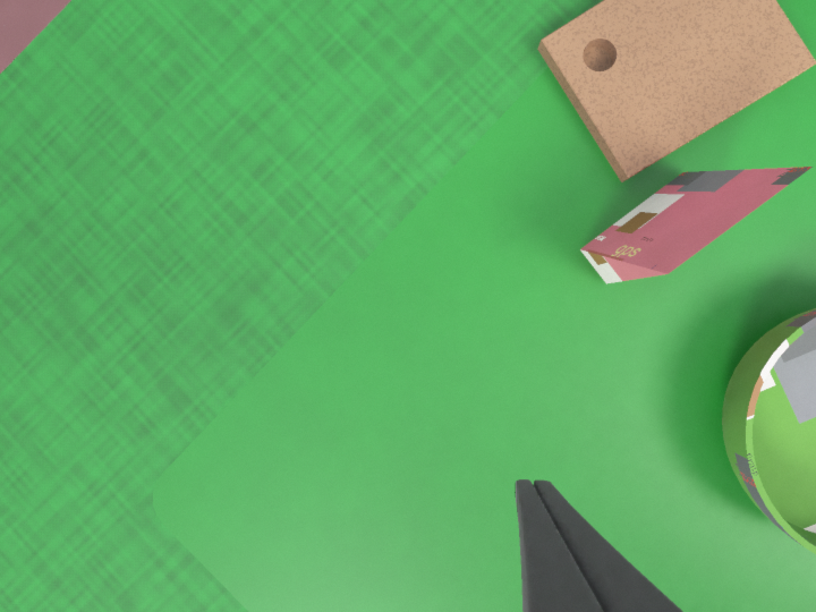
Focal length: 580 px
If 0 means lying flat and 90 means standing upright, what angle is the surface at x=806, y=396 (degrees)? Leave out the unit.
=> 0
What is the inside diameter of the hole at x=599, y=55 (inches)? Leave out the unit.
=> 0.6
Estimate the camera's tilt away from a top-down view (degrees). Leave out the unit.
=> 4
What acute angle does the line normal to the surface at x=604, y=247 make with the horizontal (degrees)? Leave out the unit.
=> 15
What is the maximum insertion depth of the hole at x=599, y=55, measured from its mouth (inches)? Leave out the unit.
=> 0.3
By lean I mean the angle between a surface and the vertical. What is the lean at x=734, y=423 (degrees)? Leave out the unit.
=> 3
